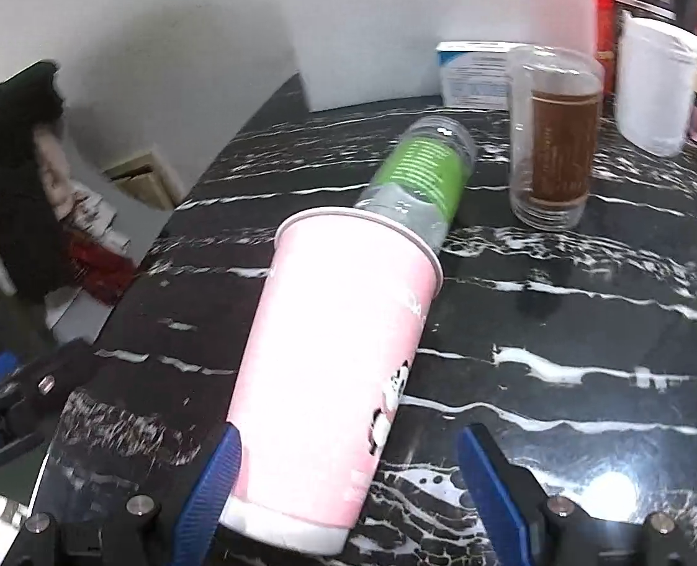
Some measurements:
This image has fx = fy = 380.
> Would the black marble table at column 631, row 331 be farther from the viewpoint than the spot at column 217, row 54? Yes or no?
No.
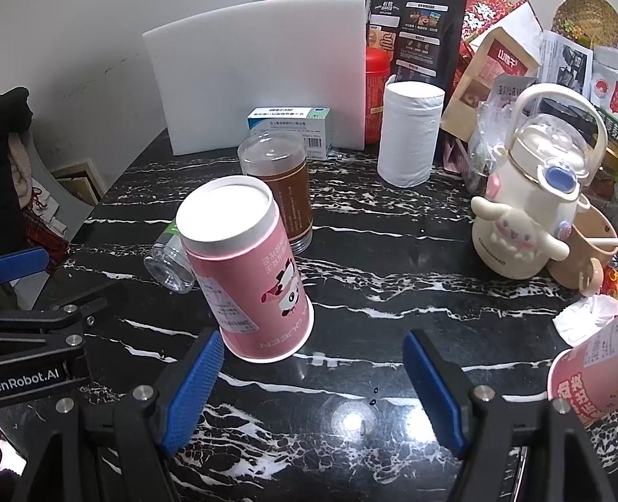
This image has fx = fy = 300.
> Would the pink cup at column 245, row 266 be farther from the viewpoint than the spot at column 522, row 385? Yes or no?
No.
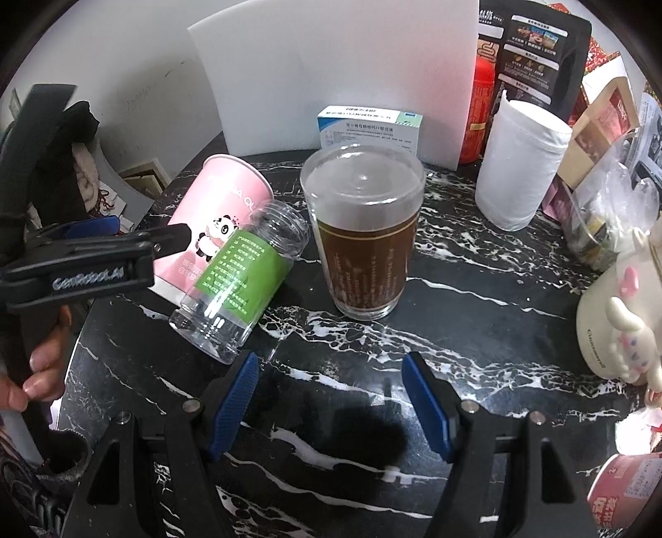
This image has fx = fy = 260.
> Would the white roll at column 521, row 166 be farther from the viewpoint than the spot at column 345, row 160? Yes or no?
Yes.
